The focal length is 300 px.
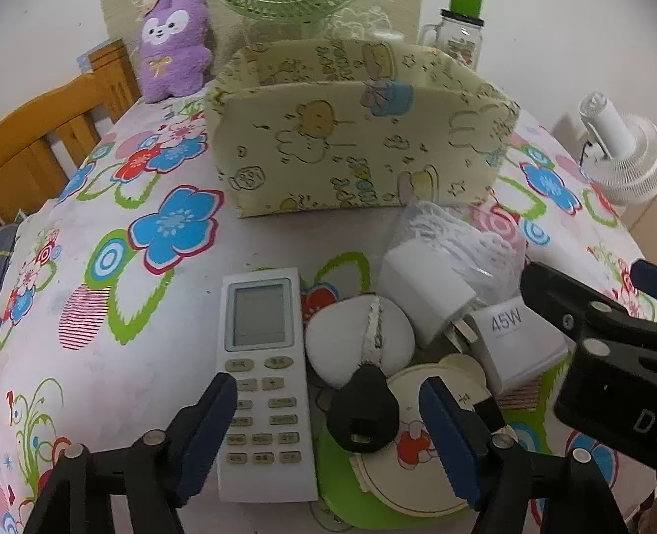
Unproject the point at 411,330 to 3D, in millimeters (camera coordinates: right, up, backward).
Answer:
(43, -32, -148)

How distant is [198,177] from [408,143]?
7.44 inches

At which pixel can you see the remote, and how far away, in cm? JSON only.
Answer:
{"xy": [264, 376], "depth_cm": 13.2}

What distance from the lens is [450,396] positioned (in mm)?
88

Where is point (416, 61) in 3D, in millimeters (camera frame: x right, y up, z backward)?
(90, 215, -250)

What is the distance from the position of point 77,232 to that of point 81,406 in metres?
0.18

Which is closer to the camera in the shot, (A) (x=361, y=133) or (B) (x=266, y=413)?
(B) (x=266, y=413)

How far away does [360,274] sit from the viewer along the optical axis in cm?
18.9

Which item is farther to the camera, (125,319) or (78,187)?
(78,187)

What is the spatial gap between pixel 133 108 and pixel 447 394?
622 millimetres

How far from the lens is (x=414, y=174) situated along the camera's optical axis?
19.5 centimetres

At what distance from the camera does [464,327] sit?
139mm

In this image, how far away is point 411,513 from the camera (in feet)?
0.31

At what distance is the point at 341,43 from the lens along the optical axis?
23.6 cm

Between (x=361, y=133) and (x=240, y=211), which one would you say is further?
(x=240, y=211)

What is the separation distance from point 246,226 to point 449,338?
157 mm

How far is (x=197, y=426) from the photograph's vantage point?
7.4cm

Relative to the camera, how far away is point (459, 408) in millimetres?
81
